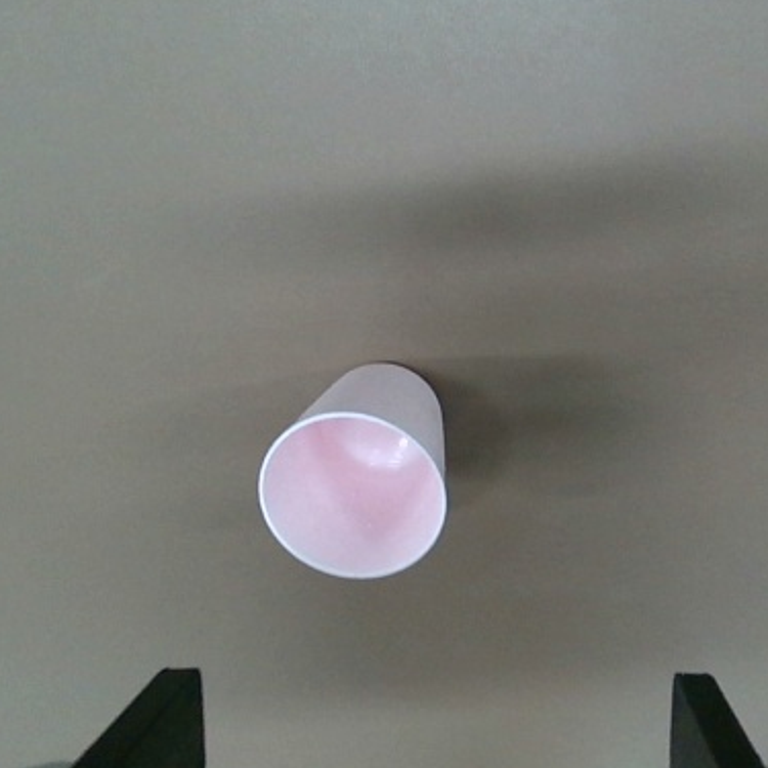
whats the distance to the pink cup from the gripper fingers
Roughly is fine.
224 millimeters.

